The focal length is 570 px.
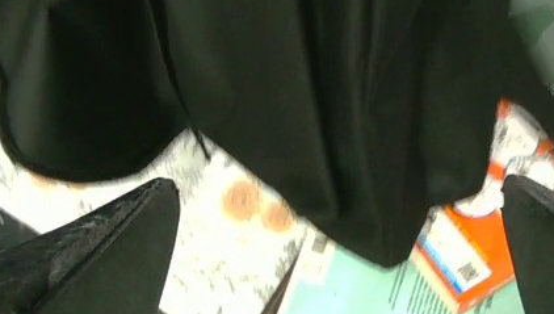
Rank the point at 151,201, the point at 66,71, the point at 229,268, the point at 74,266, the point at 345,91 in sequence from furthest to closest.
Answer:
the point at 229,268, the point at 66,71, the point at 345,91, the point at 151,201, the point at 74,266

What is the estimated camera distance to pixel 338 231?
33.7 centimetres

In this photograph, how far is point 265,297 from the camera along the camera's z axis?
0.486 m

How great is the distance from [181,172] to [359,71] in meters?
0.331

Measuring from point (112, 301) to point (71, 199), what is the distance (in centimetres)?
49.8

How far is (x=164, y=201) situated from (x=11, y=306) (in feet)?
0.208

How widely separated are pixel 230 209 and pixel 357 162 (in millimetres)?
255

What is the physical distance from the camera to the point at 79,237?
0.352ft

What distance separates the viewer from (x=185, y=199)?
21.40 inches

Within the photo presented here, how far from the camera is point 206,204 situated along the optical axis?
1.755 ft

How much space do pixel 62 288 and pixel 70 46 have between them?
29.1 centimetres

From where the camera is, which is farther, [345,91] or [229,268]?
[229,268]

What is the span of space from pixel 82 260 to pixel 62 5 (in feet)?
0.932

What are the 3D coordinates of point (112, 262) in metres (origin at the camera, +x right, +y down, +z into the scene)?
(-0.031, 0.020, 0.114)

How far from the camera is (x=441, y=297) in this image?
0.398 m

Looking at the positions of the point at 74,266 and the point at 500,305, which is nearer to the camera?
the point at 74,266

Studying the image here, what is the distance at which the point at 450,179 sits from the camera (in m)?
0.344

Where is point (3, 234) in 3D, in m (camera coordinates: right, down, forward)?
(-0.268, 0.075, 0.597)

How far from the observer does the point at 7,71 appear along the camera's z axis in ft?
1.194

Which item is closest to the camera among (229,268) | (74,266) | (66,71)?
(74,266)

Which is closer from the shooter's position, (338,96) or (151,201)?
(151,201)

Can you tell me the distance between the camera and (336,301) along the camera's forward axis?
433 mm

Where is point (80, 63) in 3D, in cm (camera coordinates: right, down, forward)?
(-12.1, -5.9, 36.6)
